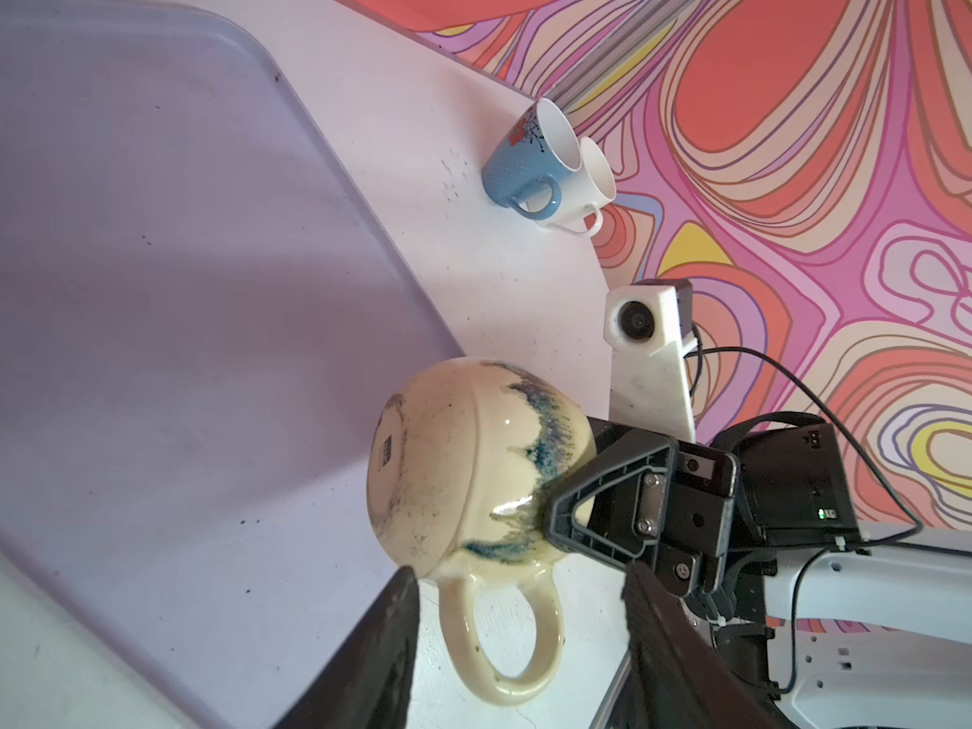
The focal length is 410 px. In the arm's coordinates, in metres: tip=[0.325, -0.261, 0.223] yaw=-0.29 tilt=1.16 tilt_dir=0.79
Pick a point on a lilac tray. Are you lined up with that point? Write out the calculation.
Lilac tray: at (188, 320)
Spot straight below the gripper: (233, 592)
Offset right in the picture ≈ -0.061 m
Offset up in the picture ≈ 0.130 m
Picture right, in the arm's axes = (cos(yaw), sin(yaw)) = (cos(-0.29), sin(-0.29)) = (0.958, -0.286)
Picture up, in the arm's axes = (-sin(yaw), cos(yaw)) = (0.286, 0.958)
Move = offset right * picture right + offset up * picture up = -0.061 * (0.958, -0.286) + 0.130 * (0.286, 0.958) = (-0.021, 0.142) m
Target = tip + move = (0.325, -0.261) + (-0.021, 0.142) = (0.304, -0.119) m
Length of the move = sqrt((-0.021)^2 + 0.142^2) = 0.144 m
Lined up (within 0.02 m)? 0.144 >= 0.02, so no
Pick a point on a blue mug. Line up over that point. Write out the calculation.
Blue mug: at (533, 160)
Spot straight below the gripper: (233, 592)
Offset right in the picture ≈ 0.154 m
Offset up in the picture ≈ 0.385 m
Picture right, in the arm's axes = (cos(yaw), sin(yaw)) = (cos(-0.29), sin(-0.29)) = (0.958, -0.286)
Picture up, in the arm's axes = (-sin(yaw), cos(yaw)) = (0.286, 0.958)
Move = offset right * picture right + offset up * picture up = 0.154 * (0.958, -0.286) + 0.385 * (0.286, 0.958) = (0.258, 0.325) m
Target = tip + move = (0.325, -0.261) + (0.258, 0.325) = (0.583, 0.064) m
Length of the move = sqrt(0.258^2 + 0.325^2) = 0.415 m
Lined up to begin with (within 0.02 m)? 0.415 >= 0.02, so no
